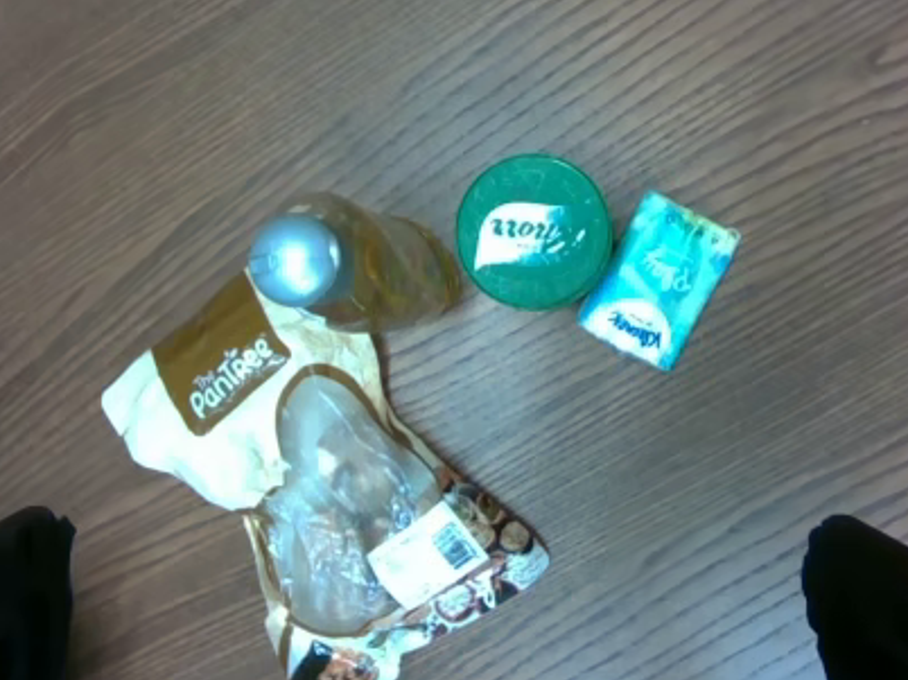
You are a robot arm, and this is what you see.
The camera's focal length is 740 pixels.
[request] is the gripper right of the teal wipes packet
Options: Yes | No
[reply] No
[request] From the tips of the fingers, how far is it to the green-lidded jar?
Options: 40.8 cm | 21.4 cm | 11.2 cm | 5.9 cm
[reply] 21.4 cm
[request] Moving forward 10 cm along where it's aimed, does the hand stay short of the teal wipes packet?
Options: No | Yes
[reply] Yes
